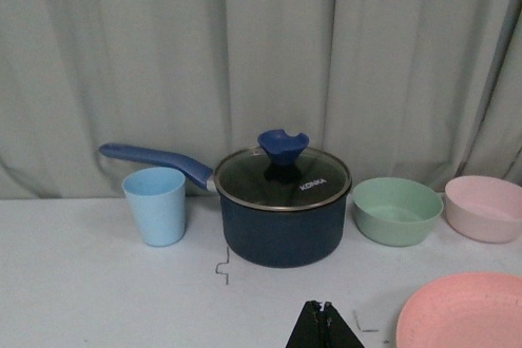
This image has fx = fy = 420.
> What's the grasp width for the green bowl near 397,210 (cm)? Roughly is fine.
11
